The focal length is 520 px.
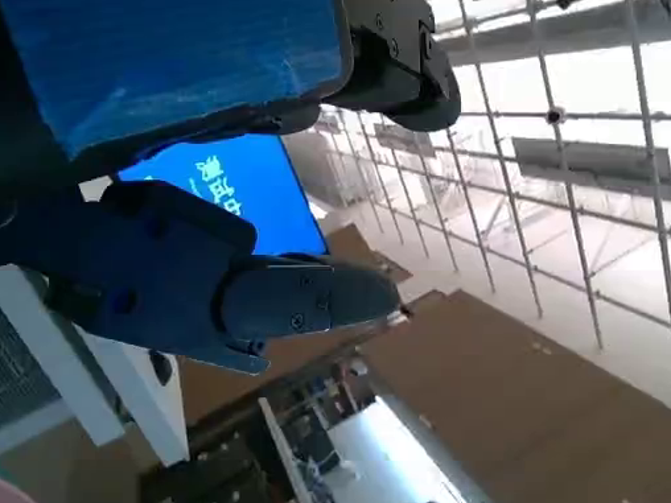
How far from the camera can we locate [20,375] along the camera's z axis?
115.4 cm

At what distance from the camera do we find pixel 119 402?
105.6 centimetres

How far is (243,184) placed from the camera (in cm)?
111.0

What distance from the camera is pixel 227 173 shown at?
42.89 inches

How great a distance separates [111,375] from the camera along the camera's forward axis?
99.0 centimetres

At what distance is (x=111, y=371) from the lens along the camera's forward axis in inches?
38.92

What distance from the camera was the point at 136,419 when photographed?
102.8cm

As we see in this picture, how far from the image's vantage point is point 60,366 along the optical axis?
3.223 ft

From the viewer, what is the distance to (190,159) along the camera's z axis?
105.0 centimetres
